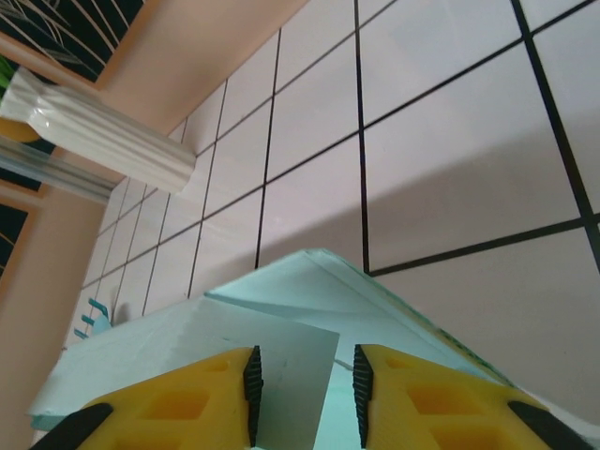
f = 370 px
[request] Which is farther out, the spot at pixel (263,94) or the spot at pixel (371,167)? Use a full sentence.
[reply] Depth comparison of the spot at pixel (263,94) and the spot at pixel (371,167): the farther is the spot at pixel (263,94).
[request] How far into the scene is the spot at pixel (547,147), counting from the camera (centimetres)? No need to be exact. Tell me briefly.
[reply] The spot at pixel (547,147) sits 15 cm from the camera.
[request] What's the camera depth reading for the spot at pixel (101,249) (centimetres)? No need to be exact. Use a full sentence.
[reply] From where the picture was taken, the spot at pixel (101,249) is about 63 cm away.
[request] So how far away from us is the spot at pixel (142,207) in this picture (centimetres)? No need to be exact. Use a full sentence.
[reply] Relative to the camera, the spot at pixel (142,207) sits at a depth of 53 cm.
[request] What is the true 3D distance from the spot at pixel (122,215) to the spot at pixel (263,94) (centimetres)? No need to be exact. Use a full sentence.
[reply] The spot at pixel (263,94) lies at a distance from the spot at pixel (122,215) of about 36 cm.
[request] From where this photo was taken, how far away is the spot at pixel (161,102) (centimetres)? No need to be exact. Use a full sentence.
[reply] The spot at pixel (161,102) lies at roughly 56 cm from the camera.
